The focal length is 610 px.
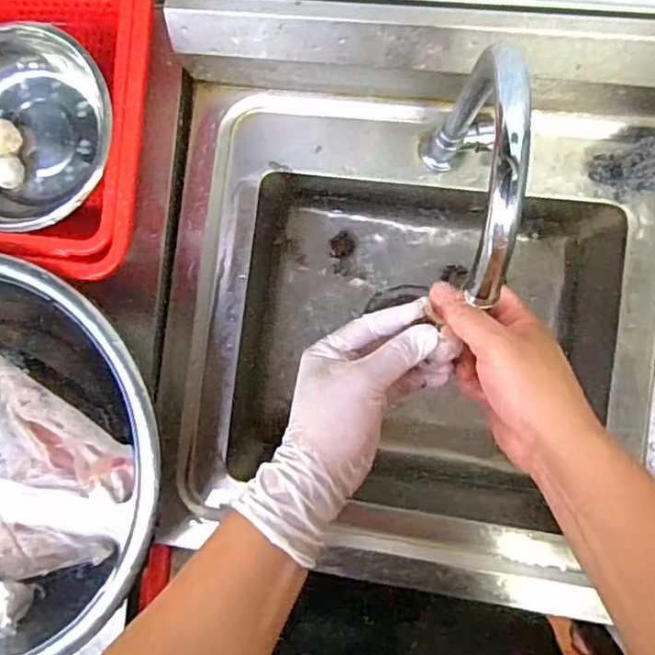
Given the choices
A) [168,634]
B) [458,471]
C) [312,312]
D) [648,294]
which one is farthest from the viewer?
[312,312]

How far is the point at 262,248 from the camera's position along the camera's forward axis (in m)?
0.739

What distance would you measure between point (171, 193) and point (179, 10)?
174mm

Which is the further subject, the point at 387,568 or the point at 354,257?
the point at 354,257

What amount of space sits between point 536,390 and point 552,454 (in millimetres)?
40

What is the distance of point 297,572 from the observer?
0.407m

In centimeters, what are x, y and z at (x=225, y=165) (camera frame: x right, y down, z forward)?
(-10.5, -16.6, 59.7)

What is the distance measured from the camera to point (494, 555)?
0.603 metres

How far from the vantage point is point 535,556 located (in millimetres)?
599

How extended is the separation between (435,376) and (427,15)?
0.929 feet

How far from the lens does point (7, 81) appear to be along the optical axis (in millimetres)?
522

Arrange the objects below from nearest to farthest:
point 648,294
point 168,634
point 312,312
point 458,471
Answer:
1. point 168,634
2. point 648,294
3. point 458,471
4. point 312,312

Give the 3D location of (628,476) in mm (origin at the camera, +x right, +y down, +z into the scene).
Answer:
(173, 83, 379)

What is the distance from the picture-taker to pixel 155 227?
0.581m

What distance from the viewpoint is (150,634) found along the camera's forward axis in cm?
36.2

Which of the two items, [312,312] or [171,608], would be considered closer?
[171,608]

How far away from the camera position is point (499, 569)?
600mm

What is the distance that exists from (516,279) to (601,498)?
0.415 m

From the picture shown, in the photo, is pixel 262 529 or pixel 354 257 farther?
pixel 354 257

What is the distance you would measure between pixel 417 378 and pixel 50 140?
0.400 meters

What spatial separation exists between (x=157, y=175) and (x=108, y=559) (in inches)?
13.71

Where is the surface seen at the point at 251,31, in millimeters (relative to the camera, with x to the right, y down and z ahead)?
(-64, -250, 484)

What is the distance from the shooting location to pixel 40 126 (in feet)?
1.792
